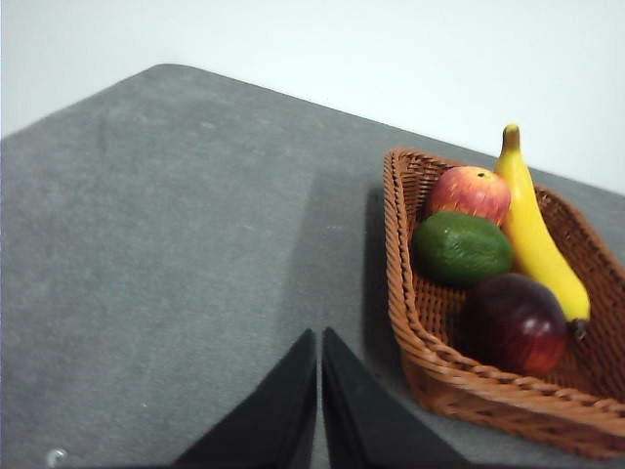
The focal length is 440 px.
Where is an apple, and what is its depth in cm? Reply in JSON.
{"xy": [472, 192], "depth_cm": 37.3}
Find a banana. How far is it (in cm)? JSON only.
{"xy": [538, 234], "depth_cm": 37.7}
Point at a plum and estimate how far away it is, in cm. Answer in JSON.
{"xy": [518, 321], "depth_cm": 26.0}
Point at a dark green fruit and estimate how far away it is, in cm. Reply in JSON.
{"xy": [461, 246], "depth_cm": 32.7}
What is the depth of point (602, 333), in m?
0.32
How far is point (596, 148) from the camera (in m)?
0.71
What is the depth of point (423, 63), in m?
0.66
